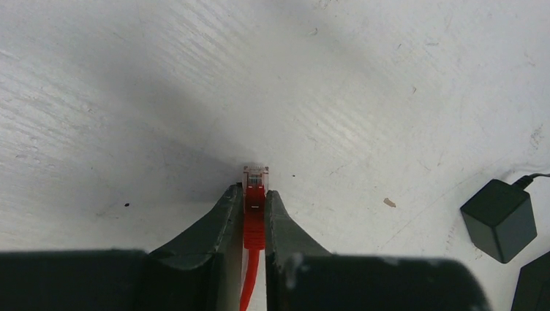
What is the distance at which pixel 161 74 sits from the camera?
0.120 meters

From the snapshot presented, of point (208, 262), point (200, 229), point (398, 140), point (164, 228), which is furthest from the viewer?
point (398, 140)

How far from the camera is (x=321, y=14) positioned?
0.447ft

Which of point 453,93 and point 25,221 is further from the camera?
point 453,93

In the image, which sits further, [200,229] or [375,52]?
[375,52]

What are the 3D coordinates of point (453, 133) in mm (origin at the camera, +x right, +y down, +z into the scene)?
(109, -14, 196)

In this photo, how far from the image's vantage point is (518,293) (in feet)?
1.017

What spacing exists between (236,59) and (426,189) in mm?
150

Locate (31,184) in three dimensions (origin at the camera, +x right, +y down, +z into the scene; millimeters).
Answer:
(-92, 11, 116)

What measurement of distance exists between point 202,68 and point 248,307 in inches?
3.63

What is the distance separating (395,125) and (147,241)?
14.0 centimetres

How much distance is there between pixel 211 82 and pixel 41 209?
84mm

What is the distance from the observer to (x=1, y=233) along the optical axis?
118mm

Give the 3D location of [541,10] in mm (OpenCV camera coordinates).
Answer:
(154, -84, 186)

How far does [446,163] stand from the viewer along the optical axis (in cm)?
20.4

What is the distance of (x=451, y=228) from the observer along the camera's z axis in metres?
0.232

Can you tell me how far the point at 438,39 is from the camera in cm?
16.5

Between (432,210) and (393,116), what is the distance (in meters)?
0.085

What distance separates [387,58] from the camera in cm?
15.7

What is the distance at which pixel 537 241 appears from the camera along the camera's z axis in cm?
29.3

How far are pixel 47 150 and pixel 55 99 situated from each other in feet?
0.064

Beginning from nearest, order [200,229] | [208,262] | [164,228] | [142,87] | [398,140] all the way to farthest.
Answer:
[208,262]
[200,229]
[142,87]
[164,228]
[398,140]

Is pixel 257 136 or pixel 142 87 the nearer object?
pixel 142 87
